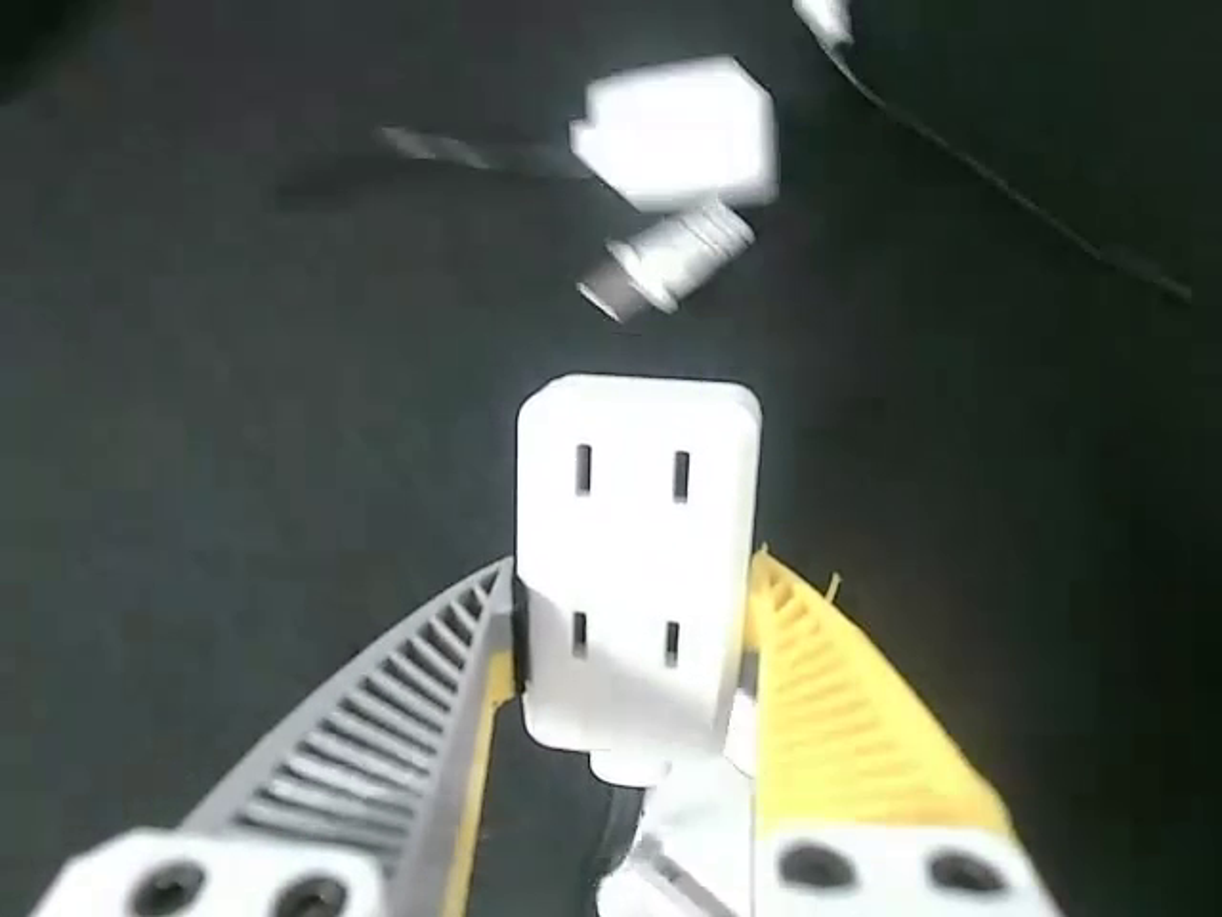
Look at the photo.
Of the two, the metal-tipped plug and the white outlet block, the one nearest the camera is the white outlet block.
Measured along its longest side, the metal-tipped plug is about 5 centimetres.
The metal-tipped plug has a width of 3 centimetres.
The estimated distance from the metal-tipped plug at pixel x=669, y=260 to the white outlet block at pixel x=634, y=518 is 19 centimetres.
